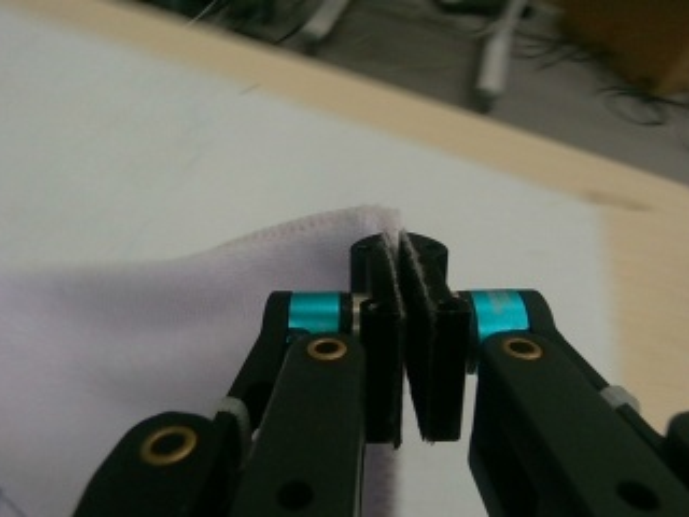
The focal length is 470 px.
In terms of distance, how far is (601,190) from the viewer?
0.285 meters

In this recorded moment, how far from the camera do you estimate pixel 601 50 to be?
70.68 inches

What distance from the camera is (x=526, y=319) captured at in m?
0.081

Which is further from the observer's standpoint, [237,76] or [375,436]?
[237,76]

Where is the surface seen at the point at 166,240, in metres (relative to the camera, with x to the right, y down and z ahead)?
(-0.069, -0.007, 0.181)

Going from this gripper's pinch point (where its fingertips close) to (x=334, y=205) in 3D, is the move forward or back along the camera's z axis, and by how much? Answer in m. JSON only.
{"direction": "forward", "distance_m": 0.097}

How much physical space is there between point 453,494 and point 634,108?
1890 millimetres

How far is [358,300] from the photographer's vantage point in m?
0.086

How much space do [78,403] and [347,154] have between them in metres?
0.158

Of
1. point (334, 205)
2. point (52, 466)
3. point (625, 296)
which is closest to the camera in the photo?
point (52, 466)

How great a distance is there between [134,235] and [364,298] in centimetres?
12.7

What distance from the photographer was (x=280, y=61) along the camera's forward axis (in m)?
0.294

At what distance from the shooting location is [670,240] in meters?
0.268

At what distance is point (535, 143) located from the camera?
0.300 meters

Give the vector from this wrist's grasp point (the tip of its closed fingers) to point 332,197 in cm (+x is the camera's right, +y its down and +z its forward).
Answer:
(-1.5, -3.4, 10.0)

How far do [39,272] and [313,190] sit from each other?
110mm

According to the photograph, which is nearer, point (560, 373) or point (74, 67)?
point (560, 373)

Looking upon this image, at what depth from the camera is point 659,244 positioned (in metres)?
0.264

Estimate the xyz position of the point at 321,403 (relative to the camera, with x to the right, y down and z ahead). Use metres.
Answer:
(-0.003, 0.019, 0.060)

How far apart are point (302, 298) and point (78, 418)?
81mm

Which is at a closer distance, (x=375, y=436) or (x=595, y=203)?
(x=375, y=436)

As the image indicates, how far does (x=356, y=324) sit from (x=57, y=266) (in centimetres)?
13.2

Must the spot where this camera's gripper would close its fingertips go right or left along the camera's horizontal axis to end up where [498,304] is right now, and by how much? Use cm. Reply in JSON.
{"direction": "right", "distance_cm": 1.8}

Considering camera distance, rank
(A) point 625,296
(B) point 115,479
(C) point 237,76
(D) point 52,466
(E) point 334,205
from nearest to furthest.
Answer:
(B) point 115,479
(D) point 52,466
(E) point 334,205
(A) point 625,296
(C) point 237,76

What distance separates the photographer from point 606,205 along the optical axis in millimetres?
276

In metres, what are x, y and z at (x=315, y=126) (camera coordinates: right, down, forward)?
(-0.015, -0.068, 0.241)

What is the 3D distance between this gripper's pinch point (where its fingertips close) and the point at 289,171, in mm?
120
